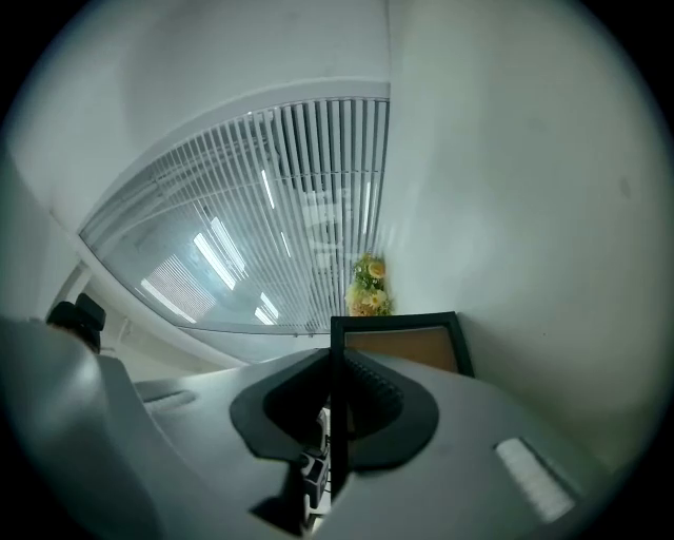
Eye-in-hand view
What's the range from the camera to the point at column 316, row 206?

Its depth is about 0.407 meters.

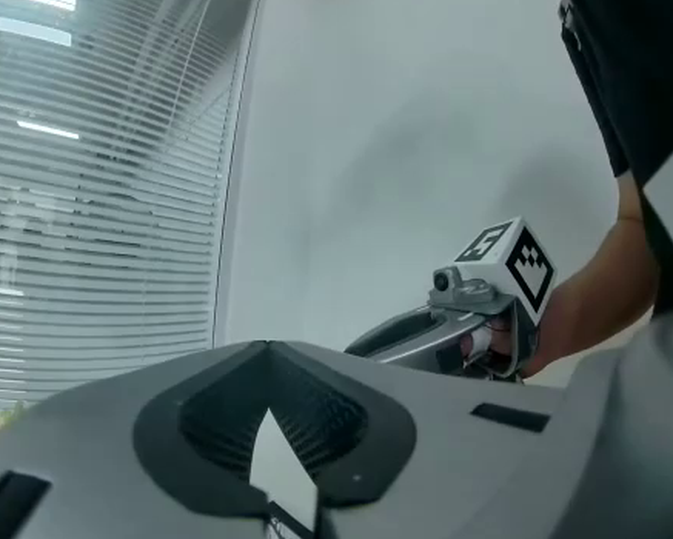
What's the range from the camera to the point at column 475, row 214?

Its depth is about 0.490 meters.

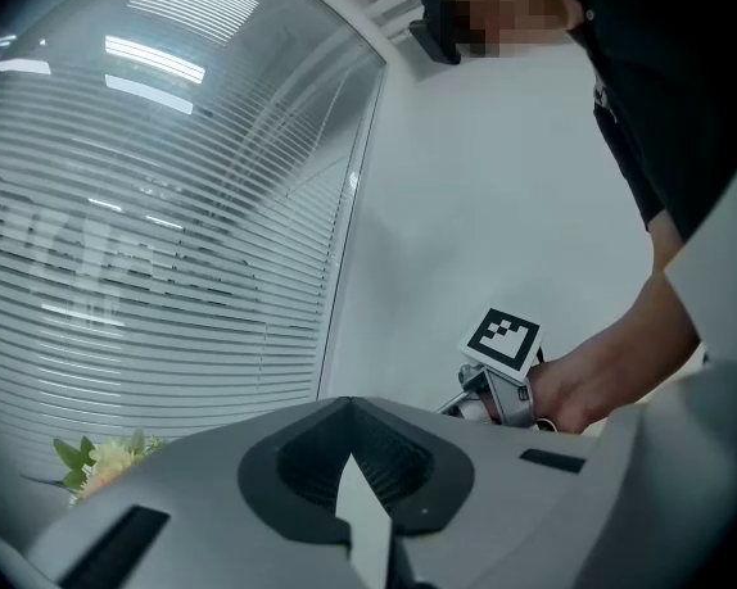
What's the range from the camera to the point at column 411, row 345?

Its depth is about 0.528 meters.

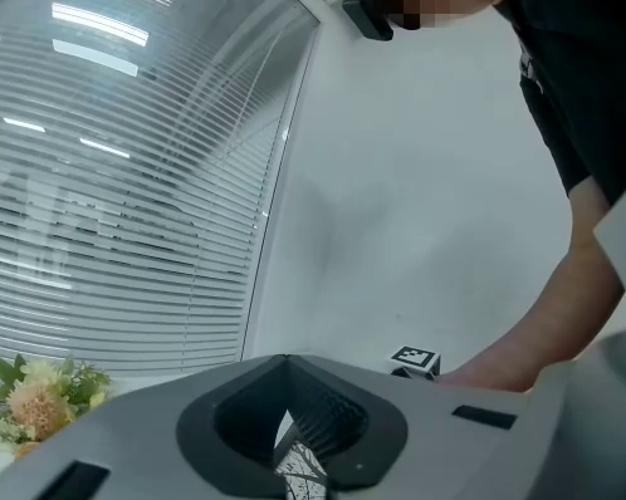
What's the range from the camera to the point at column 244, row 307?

Its depth is about 0.494 meters.

